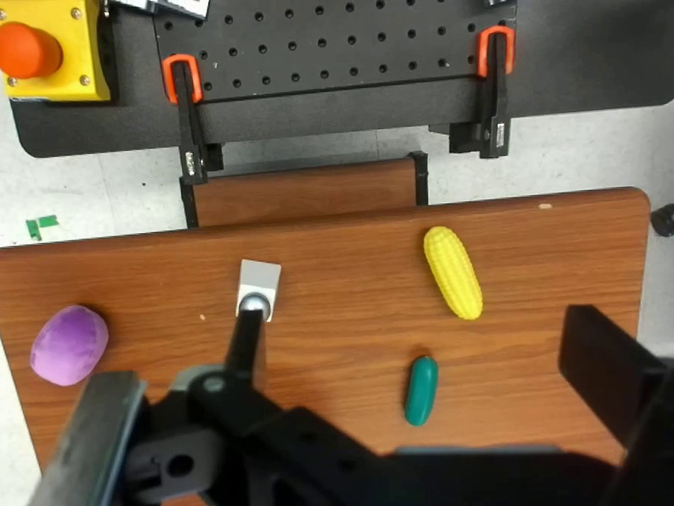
What's the camera's distance to the yellow box at (70,30) in millimeters?
Answer:
I'd say 419 mm.
I'm curious how wide the yellow corn cob at (445,251) is. Give it in millimeters.
Answer:
Probably around 32 mm.
length the yellow corn cob at (445,251) please
Give it in millimeters.
Answer:
Looks like 85 mm.
